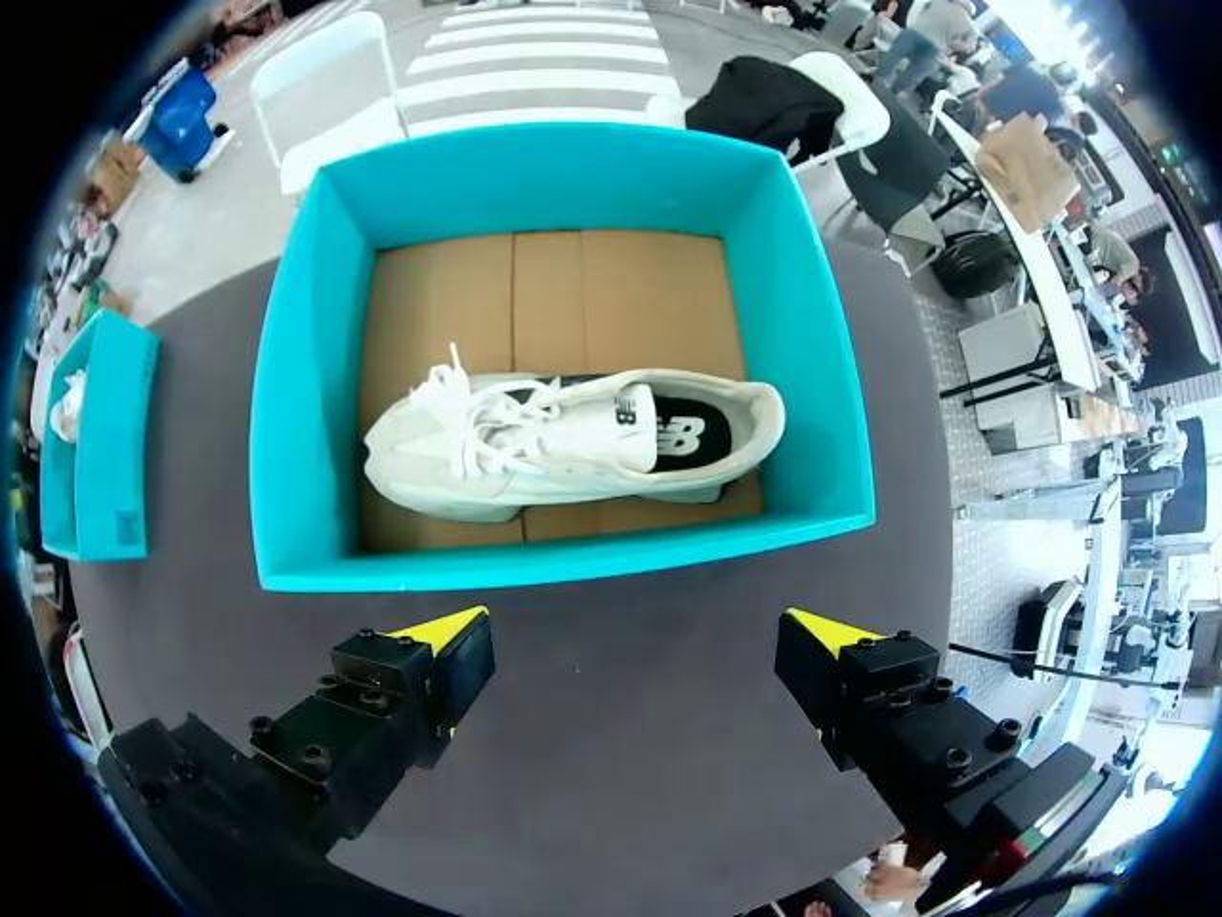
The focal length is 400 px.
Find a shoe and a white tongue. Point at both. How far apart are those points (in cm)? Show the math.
Shoe: pixel (478, 447), depth: about 22.2 cm
White tongue: pixel (613, 428), depth: about 22.6 cm
Gap across the image: about 8.0 cm
Depth gap = 22.6 - 22.2 = 0.4 cm
Total distance = sqrt(gap across the image^2 + depth gap^2) = sqrt(8.0^2 + 0.4^2) = 8.0 cm
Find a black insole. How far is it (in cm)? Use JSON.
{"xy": [694, 430], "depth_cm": 27.4}
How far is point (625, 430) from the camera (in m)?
0.23
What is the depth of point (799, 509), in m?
0.30
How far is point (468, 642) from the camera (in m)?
0.09
